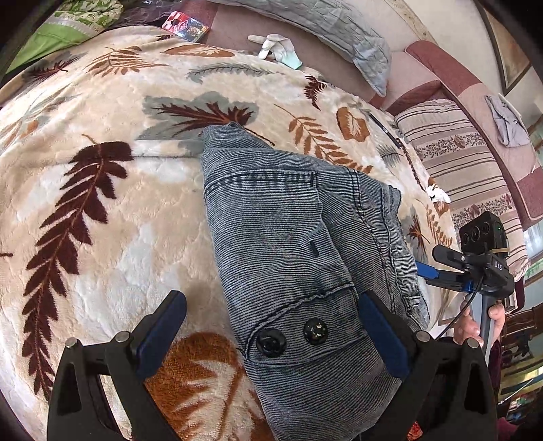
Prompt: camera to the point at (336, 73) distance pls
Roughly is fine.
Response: 497 mm

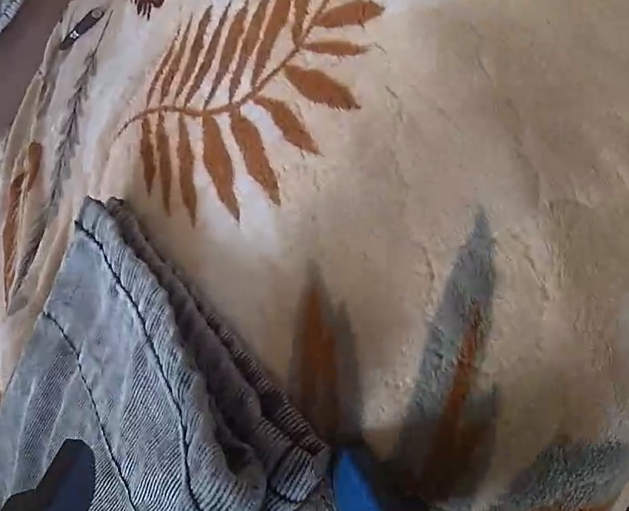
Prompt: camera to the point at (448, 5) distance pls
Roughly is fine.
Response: 117 mm

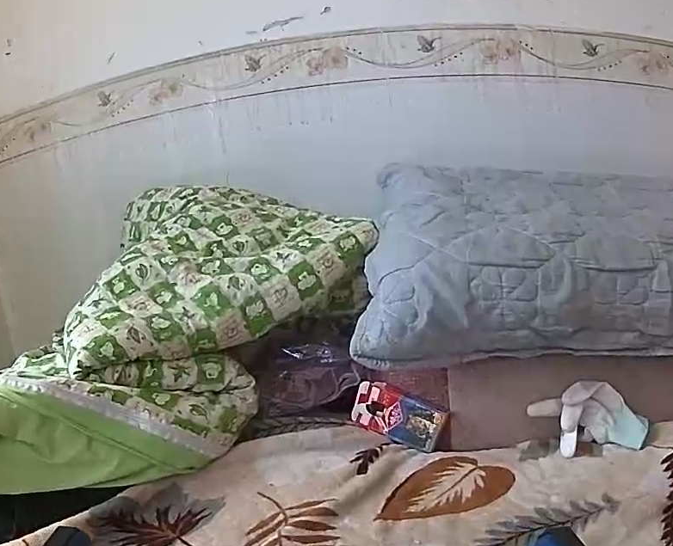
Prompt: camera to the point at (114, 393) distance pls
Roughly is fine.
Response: 528 mm

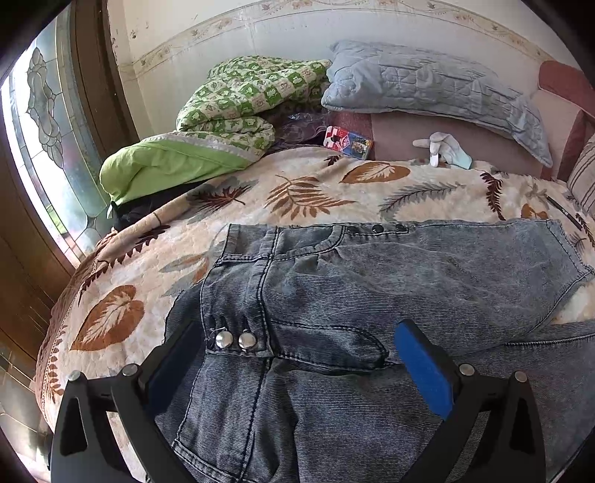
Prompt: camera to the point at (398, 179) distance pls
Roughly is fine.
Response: 401 mm

